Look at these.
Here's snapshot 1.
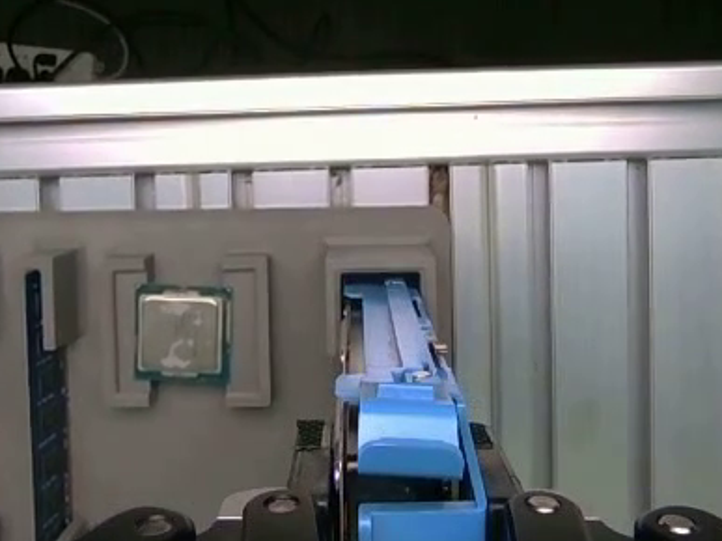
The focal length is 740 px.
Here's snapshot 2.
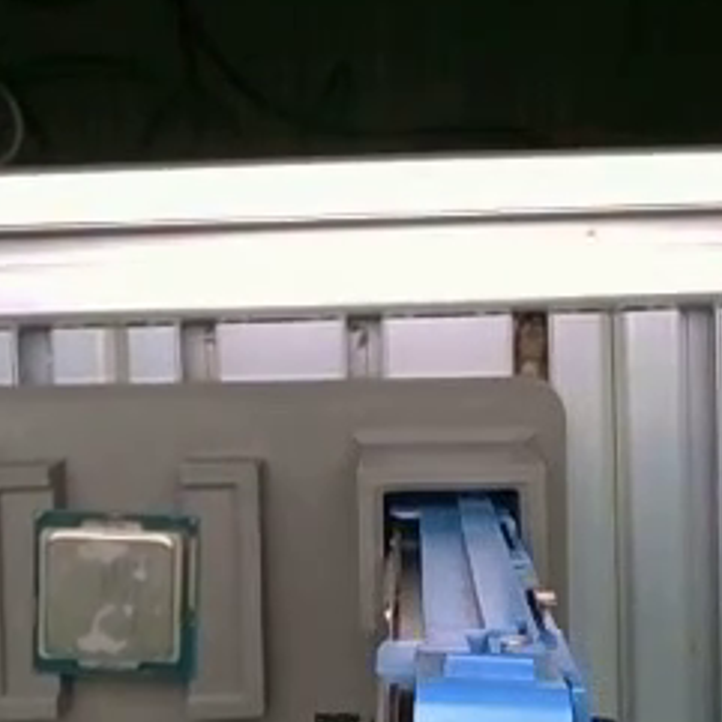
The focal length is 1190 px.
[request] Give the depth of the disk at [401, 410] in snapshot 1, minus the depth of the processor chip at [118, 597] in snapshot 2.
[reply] -13.4 centimeters
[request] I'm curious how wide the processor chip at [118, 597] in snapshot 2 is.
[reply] approx. 3.7 centimeters
